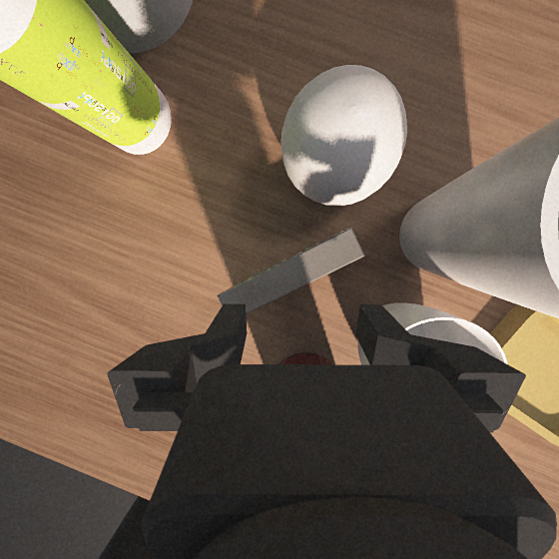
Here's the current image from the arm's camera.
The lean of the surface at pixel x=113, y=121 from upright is 0 deg.
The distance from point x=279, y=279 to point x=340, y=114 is 8.3 cm.
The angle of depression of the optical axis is 82 deg.
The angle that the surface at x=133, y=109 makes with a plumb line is 0 deg.
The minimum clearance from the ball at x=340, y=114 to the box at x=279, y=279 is 1.4 cm.
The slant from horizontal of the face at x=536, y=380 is 0 deg.
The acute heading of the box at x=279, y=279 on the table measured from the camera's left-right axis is 27 deg.
